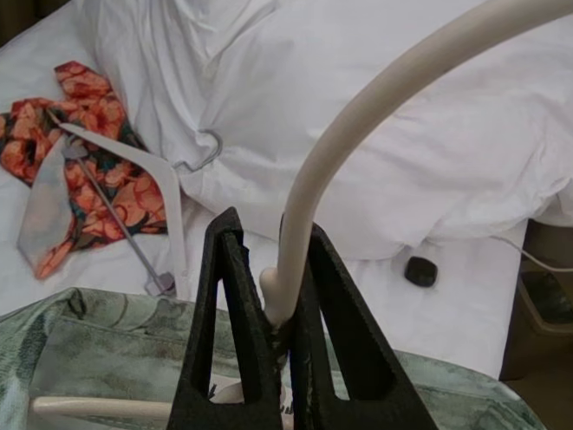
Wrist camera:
What's the camera's distance to the spot at pixel [154, 22] in m? 1.038 meters
From where the camera sits, does the spot at pixel [182, 166] lie nearer than the spot at pixel [526, 387]? Write 1 for yes and 0 for no. 1
Where along the depth axis is the spot at pixel [554, 167], counting from the camera in m? 1.041 meters
Find the distance between the spot at pixel [537, 153] and the camera. In m, please. 1.027 meters
From this vantage point, how far off is the spot at pixel [419, 191] in m? 0.967 meters
What's the depth to the spot at pixel [362, 17] in m? 0.942 meters
